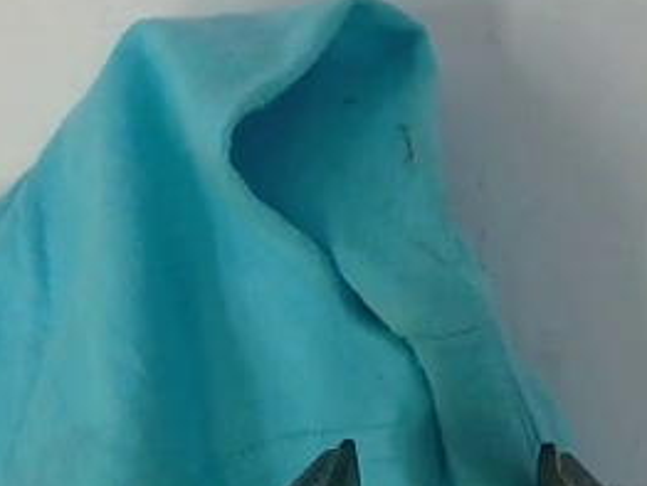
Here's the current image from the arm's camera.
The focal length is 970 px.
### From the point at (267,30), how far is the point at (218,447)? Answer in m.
0.070 m.

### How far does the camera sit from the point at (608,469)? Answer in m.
0.181 m.

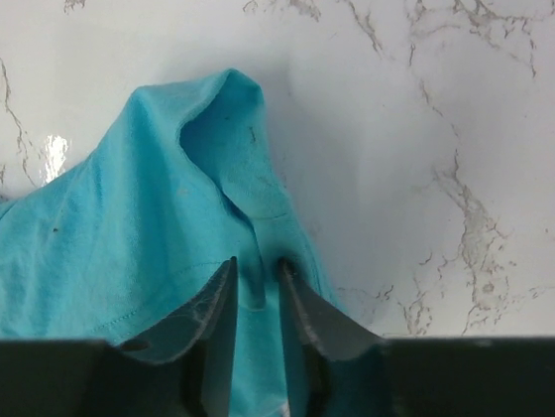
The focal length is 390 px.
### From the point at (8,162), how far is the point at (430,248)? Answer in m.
0.216 m.

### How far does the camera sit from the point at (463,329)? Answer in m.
0.171 m.

